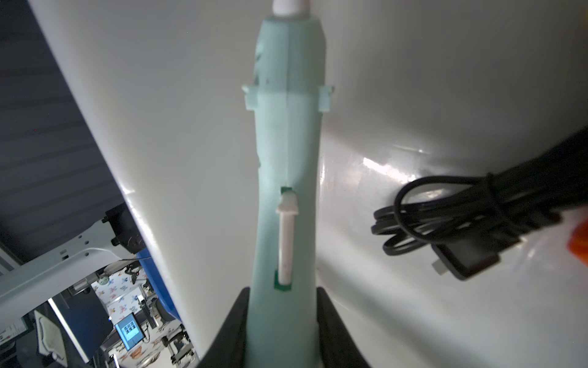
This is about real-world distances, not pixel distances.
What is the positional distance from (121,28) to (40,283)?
17.17 inches

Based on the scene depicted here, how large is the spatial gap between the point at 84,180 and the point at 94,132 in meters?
0.638

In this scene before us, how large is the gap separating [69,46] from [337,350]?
0.128 meters

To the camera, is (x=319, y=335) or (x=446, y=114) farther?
(x=446, y=114)

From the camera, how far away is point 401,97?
10.9cm

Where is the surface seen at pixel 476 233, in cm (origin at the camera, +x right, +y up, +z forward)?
(8.4, -2.2, 9.0)

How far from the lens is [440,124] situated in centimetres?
10.1

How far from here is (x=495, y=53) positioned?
8.0 cm

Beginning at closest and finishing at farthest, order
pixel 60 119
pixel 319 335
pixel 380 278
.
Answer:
pixel 319 335 < pixel 380 278 < pixel 60 119

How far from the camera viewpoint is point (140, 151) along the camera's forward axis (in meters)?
0.092

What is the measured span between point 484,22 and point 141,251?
1.622 feet

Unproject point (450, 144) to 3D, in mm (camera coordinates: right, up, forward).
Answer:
(82, 17, 102)

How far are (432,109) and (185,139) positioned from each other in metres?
0.123

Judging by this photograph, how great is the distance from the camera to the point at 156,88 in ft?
0.288

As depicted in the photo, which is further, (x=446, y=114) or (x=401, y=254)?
(x=401, y=254)

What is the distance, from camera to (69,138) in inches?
19.04

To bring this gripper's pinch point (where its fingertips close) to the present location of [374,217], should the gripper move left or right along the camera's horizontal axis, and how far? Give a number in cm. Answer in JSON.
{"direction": "right", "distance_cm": 6.4}

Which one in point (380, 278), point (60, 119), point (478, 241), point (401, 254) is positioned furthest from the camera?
point (60, 119)

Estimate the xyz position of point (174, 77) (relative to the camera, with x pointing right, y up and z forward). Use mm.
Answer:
(-49, 42, 91)

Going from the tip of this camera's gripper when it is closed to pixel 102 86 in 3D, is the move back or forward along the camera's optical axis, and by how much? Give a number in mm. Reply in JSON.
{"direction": "back", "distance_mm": 17}

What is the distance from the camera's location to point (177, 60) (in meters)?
0.090

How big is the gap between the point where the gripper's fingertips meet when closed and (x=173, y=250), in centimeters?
6.9

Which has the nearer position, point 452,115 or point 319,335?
point 319,335

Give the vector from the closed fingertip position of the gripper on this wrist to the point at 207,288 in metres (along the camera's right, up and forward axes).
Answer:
(-0.053, -0.018, 0.044)

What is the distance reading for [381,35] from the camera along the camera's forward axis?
0.105 m

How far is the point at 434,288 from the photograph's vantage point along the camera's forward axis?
0.444ft

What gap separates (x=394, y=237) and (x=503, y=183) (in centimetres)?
6.6
